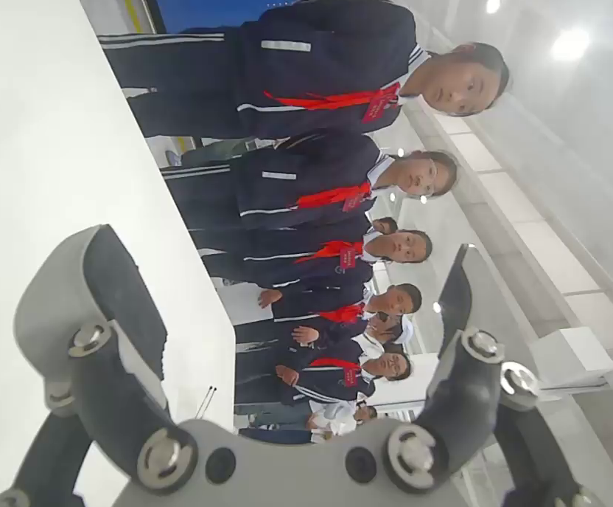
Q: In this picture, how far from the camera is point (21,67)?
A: 218 mm
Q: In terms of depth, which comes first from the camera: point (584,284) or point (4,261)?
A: point (4,261)
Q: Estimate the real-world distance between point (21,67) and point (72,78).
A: 66 mm
